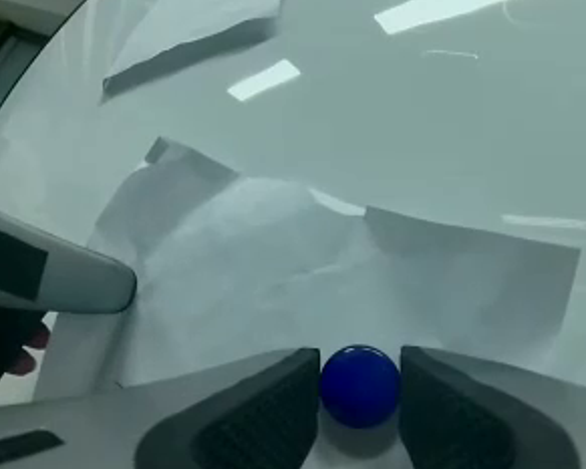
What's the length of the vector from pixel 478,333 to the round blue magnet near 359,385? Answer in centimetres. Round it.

Estimated: 5cm.

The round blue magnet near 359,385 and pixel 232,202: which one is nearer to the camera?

The round blue magnet near 359,385 is in front.

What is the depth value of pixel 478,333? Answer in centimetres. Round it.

9cm or so.

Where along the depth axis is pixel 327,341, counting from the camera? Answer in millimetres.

I'd say 115mm.

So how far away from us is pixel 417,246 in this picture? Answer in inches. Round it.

Roughly 4in from the viewpoint.

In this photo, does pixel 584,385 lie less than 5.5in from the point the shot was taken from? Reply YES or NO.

YES

